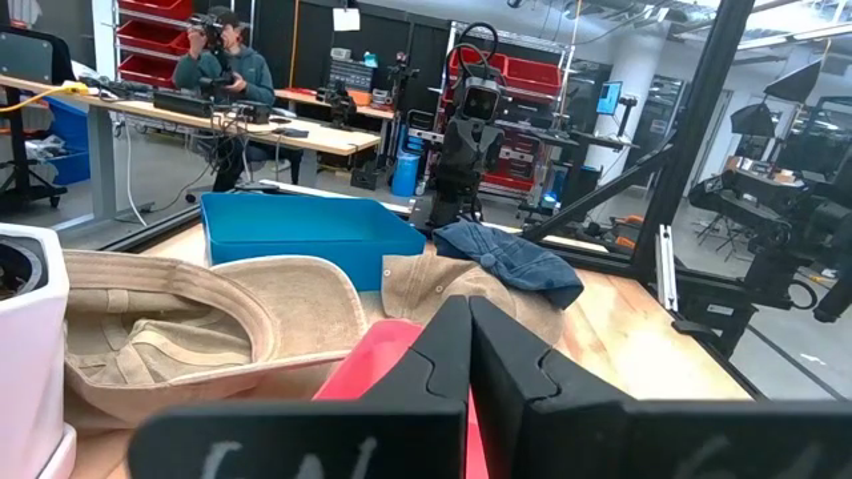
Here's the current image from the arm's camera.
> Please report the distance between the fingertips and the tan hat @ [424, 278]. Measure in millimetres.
391 mm.
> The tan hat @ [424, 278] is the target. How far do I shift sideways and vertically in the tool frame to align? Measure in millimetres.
Left by 18 mm; down by 153 mm.
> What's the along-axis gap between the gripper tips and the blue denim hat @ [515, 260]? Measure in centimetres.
41.1 cm.
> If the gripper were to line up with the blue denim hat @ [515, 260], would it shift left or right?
Right.
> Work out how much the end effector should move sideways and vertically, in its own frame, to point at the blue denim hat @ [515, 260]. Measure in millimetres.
Right by 97 mm; down by 151 mm.
